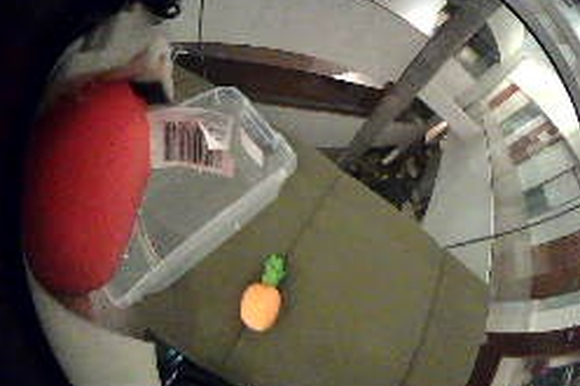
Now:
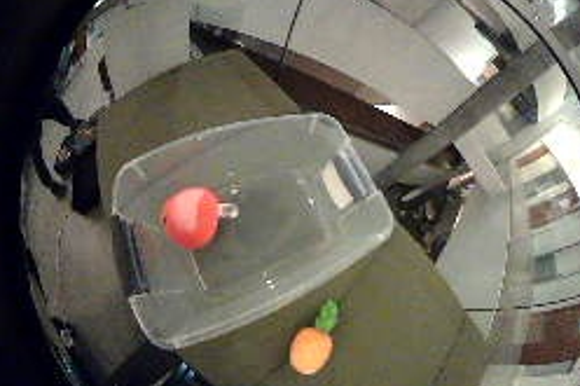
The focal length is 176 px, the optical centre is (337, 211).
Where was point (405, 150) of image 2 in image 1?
[371, 113]
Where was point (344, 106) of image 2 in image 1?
[305, 85]
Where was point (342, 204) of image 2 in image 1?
[259, 159]
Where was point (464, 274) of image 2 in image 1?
[454, 221]
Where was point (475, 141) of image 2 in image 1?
[439, 90]
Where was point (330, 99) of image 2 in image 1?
[287, 81]
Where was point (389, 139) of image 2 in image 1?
[353, 106]
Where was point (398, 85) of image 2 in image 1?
[348, 50]
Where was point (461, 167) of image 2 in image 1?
[433, 119]
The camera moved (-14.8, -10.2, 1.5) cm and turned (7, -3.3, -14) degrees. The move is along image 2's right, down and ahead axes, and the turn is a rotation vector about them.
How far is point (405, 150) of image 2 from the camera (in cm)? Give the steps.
Same point in image 1: (371, 113)
Lens distortion: too large to triangulate
Depth by eye: about 509.3 cm
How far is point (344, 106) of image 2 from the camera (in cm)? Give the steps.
Same point in image 1: (305, 85)
Lens distortion: too large to triangulate
Depth by eye: about 405.6 cm
